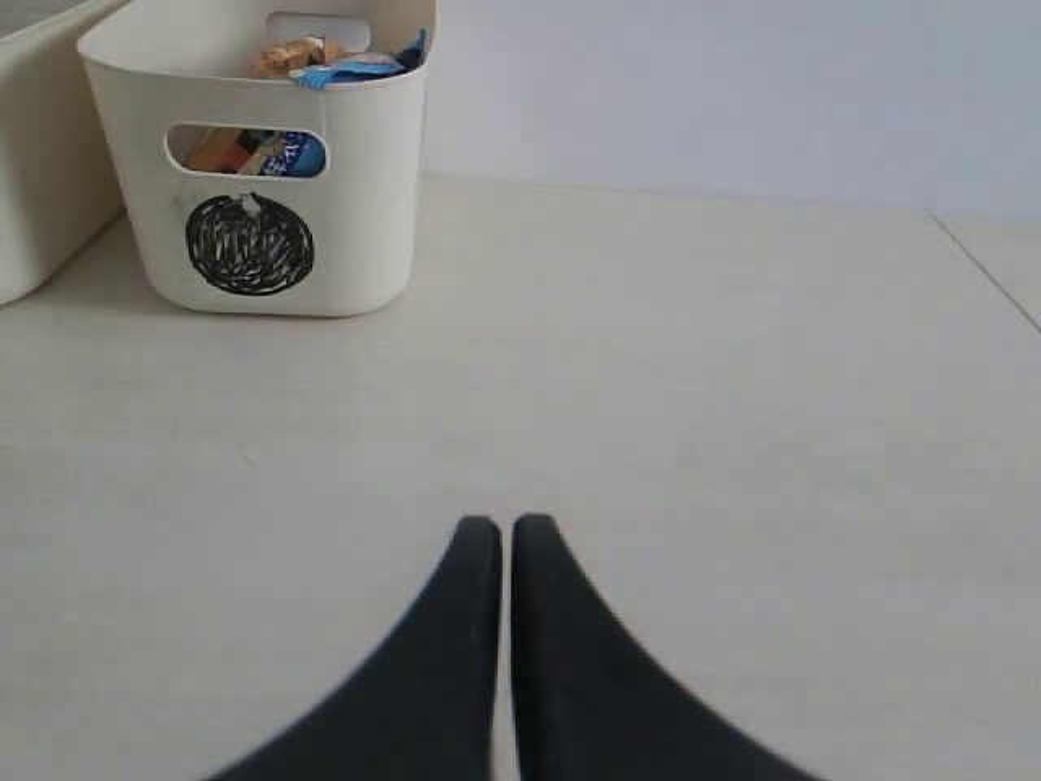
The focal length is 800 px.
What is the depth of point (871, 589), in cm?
34.4
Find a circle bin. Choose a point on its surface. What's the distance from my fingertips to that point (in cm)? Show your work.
Where the fingertips would meet: at (514, 569), depth ~ 12.0 cm
Circle bin: at (251, 246), depth ~ 43.8 cm
Ahead = object depth - fingertip depth = 43.8 - 12.0 = 31.8 cm
Right of the fingertips ~ -14.5 cm
Down from the fingertips ~ -9.2 cm
Total distance = sqrt(ahead**2 + right**2 + down**2) = sqrt(31.8**2 + (-14.5)**2 + (-9.2)**2) = 36.1 cm
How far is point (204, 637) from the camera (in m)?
0.30
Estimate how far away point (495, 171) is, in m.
0.66
